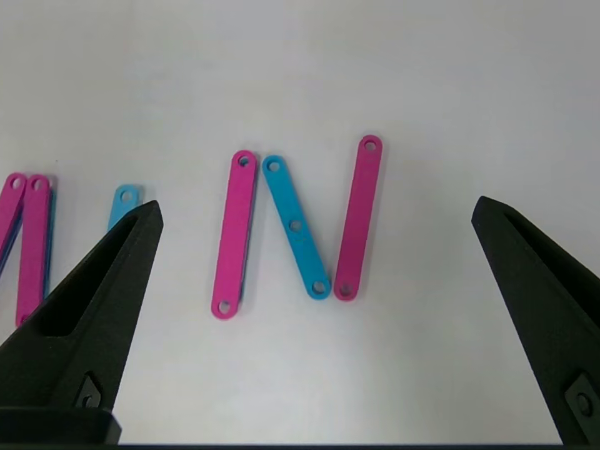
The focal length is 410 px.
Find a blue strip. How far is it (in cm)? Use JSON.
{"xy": [275, 170], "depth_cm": 32.3}
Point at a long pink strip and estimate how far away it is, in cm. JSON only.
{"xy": [6, 210], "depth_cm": 33.9}
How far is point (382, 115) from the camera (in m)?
0.32
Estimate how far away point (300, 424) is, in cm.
28.5
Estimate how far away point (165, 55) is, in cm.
35.9
